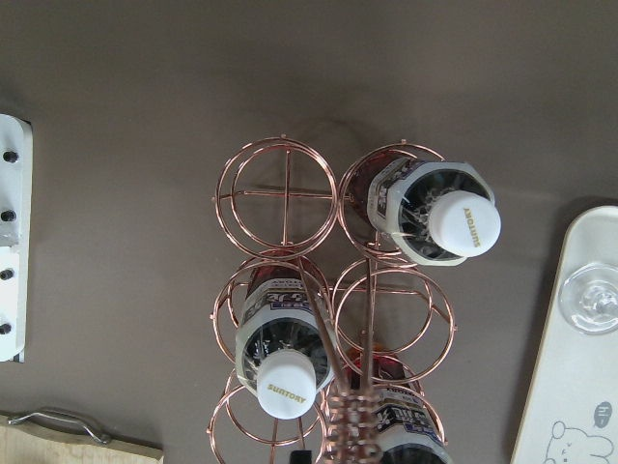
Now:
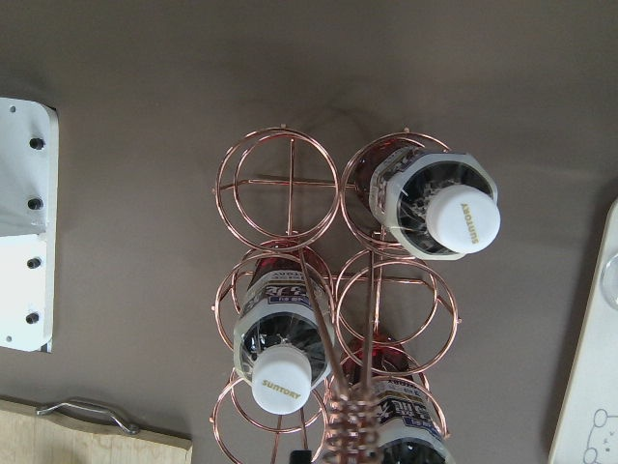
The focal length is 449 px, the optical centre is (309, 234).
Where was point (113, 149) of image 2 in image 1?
[87, 163]
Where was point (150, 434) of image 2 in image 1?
[121, 444]
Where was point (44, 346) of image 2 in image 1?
[17, 356]
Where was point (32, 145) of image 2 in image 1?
[5, 158]
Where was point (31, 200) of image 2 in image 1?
[4, 212]
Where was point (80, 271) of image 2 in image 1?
[53, 282]
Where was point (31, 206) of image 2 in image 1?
[4, 218]
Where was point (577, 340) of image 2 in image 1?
[537, 355]
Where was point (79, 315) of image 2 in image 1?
[52, 326]
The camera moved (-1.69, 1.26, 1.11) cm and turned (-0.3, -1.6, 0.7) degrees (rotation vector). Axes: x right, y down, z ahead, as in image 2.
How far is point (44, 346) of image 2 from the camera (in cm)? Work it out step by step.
Match in image 1: (17, 356)
Lens distortion: small
Corrected for the turn = (17, 356) rotated by (0.3, 1.6, -0.7) degrees = (36, 355)
Parallax in y = 355 - 346 = 9 px, too small to triangulate
Estimated depth ≈ 48.6 cm
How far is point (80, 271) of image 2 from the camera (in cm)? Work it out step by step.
Match in image 1: (53, 282)
Lens distortion: small
Corrected for the turn = (53, 282) rotated by (0.3, 1.6, -0.7) degrees = (70, 282)
Parallax in y = 282 - 271 = 11 px
Pixels from centre = 282 - 234 = 48 px
Depth = (focal length * move down - pixels from centre * move ahead) / parallax = (449 * 1.26 - 48 * 1.11) / 11 = (565.74 - 53.28) / 11 = 512.46 / 11 = 46.6 cm
